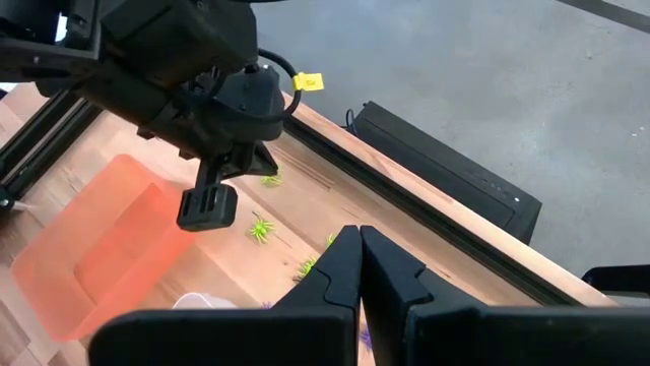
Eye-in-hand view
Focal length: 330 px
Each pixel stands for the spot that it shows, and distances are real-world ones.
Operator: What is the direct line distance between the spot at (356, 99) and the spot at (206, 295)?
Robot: approximately 119.9 cm
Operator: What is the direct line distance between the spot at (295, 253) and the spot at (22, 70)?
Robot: approximately 28.5 cm
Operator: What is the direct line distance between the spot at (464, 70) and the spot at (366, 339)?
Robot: approximately 129.3 cm
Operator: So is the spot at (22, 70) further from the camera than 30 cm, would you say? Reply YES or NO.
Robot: NO
